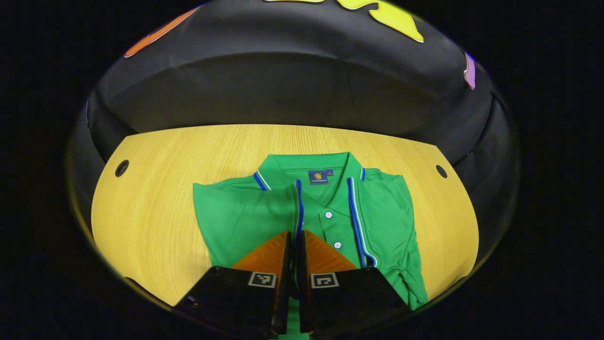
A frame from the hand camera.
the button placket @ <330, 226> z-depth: 17.0 cm
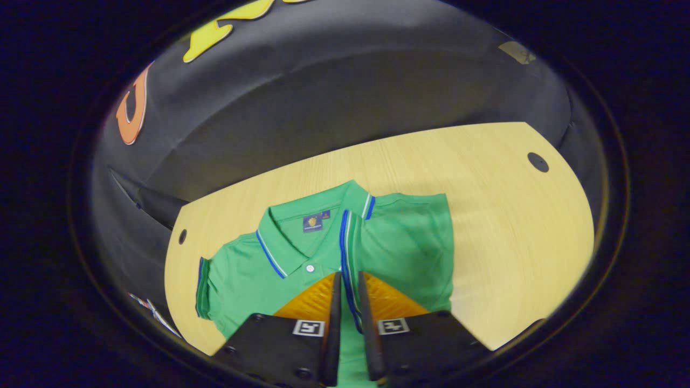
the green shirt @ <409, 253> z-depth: 16.3 cm
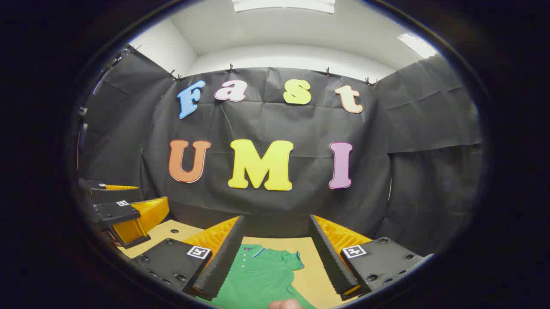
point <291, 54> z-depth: 100.0 cm
